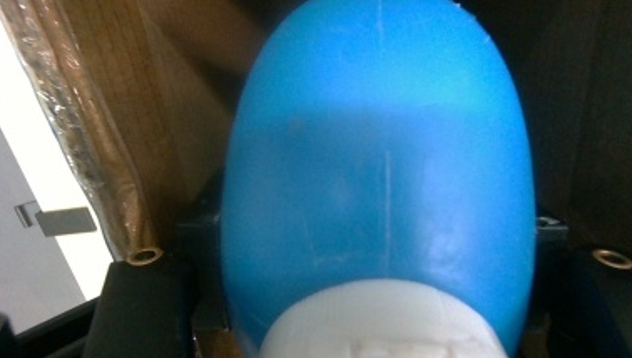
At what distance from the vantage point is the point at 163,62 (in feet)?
0.259

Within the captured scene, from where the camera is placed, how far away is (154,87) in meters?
0.075

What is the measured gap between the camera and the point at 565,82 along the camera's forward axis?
0.284 ft

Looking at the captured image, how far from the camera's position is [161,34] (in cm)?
7.9

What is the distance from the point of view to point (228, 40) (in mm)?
121

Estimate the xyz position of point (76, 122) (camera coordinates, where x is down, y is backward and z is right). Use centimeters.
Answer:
(-0.9, -5.5, -3.7)

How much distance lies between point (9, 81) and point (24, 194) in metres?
0.987

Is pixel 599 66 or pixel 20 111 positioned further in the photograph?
pixel 20 111

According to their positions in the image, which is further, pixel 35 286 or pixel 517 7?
pixel 35 286

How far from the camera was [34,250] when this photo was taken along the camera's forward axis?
3.542ft

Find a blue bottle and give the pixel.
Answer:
(382, 168)

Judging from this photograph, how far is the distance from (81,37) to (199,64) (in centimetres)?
4.3

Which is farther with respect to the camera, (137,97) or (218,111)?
(218,111)

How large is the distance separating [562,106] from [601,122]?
0.011 meters

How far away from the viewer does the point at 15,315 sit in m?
1.188

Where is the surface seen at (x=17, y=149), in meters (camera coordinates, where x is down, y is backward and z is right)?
(-0.021, -0.261, -0.215)

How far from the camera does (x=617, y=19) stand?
0.070 meters

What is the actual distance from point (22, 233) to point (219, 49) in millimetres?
1274
